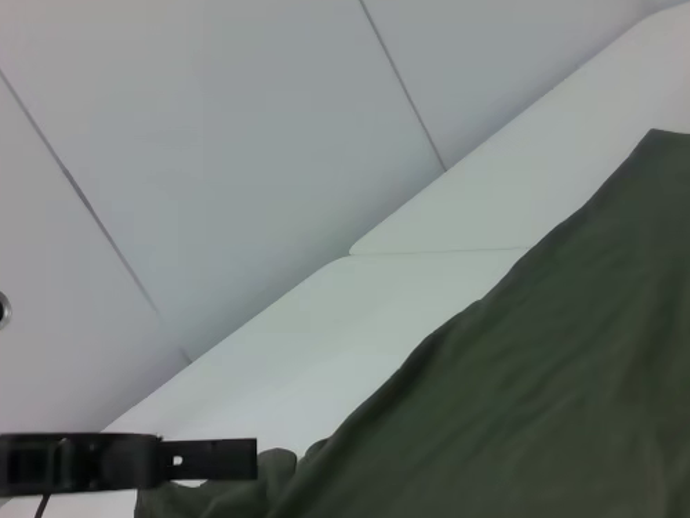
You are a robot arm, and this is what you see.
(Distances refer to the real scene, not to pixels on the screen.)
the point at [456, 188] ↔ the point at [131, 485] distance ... 68.2 cm
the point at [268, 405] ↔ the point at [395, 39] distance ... 52.5 cm
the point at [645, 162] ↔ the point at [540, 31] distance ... 48.3 cm
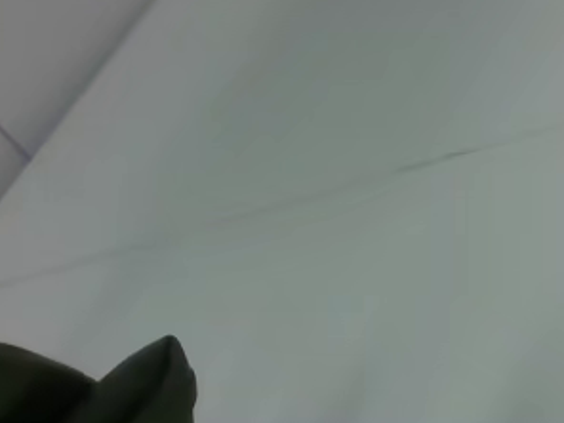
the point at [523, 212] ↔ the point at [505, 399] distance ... 10.9 cm
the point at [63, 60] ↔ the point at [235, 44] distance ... 29.6 cm
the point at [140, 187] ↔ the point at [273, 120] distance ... 13.2 cm
